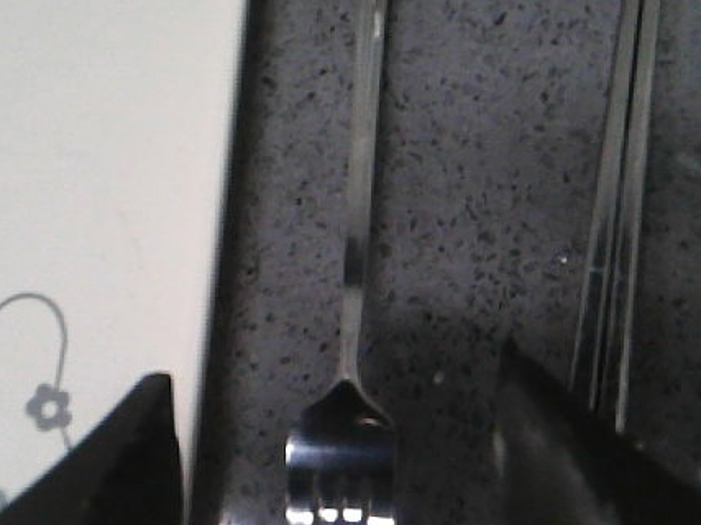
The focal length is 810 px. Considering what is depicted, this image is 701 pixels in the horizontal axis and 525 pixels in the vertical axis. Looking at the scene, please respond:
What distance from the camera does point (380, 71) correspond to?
0.672 feet

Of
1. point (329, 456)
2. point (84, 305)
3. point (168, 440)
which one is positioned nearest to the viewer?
point (168, 440)

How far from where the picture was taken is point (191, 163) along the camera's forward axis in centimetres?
20.7

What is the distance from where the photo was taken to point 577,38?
202 millimetres

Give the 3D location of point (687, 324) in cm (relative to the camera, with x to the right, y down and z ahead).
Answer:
(7.6, 1.4, 18.8)

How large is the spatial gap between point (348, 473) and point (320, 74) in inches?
3.89

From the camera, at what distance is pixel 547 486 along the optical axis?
0.308 feet

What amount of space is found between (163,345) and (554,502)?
12.8 cm

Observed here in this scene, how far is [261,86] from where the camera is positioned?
0.686ft

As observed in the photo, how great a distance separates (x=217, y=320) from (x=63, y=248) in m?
0.045

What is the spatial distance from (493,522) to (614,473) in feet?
0.358

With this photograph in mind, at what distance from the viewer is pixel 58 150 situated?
0.212 metres

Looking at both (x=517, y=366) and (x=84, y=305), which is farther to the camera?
(x=84, y=305)

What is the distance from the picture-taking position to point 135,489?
0.091 meters

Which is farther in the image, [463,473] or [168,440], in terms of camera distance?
[463,473]

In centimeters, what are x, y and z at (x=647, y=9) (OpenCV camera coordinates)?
(7.3, -6.2, 19.8)

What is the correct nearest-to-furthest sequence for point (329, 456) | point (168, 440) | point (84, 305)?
point (168, 440) → point (329, 456) → point (84, 305)

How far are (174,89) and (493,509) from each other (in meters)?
0.130

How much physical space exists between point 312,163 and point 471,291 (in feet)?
0.167

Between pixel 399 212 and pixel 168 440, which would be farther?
pixel 399 212

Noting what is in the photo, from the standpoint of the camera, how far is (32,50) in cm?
21.7

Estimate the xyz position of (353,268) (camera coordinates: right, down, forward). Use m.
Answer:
(0.001, 0.001, 0.196)

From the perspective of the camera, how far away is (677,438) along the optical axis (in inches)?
7.28
